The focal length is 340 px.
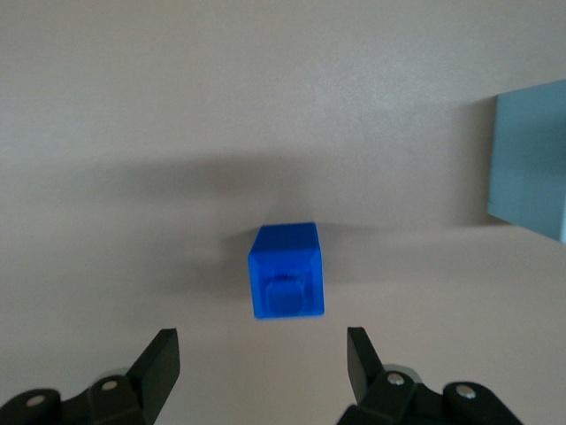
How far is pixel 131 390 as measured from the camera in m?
0.102

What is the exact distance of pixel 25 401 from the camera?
9.4 cm

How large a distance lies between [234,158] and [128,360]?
20.7 centimetres

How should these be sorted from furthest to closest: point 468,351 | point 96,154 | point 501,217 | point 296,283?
point 468,351 > point 96,154 > point 501,217 > point 296,283

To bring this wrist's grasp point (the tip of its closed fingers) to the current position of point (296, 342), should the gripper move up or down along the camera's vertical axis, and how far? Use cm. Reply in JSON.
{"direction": "down", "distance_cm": 5.8}

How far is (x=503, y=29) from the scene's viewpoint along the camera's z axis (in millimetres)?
237

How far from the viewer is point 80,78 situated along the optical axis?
0.254m

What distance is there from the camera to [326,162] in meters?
0.261

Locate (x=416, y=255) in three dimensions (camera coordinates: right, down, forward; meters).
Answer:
(0.105, 0.034, 0.273)

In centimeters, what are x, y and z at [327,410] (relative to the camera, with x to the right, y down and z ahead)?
(3.7, 17.9, 30.6)

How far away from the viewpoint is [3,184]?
273 mm

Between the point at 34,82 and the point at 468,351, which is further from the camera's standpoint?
the point at 468,351

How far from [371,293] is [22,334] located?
12.19 inches

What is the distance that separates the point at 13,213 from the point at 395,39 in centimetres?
32.9

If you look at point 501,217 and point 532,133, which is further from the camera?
point 501,217

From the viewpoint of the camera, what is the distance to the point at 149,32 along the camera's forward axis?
0.245 meters

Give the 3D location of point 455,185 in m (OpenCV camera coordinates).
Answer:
(0.130, -0.021, 0.261)

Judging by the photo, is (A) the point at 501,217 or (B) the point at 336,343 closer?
(A) the point at 501,217

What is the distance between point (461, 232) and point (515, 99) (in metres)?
0.102

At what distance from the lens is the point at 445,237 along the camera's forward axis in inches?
10.60

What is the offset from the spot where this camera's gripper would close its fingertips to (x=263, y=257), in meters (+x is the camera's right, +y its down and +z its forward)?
(-0.004, -0.027, 0.045)

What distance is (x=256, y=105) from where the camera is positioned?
254 millimetres

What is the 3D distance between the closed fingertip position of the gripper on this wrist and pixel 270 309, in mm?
46

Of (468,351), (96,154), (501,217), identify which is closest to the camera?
(501,217)

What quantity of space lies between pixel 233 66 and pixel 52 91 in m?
0.140

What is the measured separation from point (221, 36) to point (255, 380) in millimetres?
283

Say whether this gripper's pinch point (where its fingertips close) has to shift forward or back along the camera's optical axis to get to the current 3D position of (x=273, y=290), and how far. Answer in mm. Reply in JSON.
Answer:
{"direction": "forward", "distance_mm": 43}
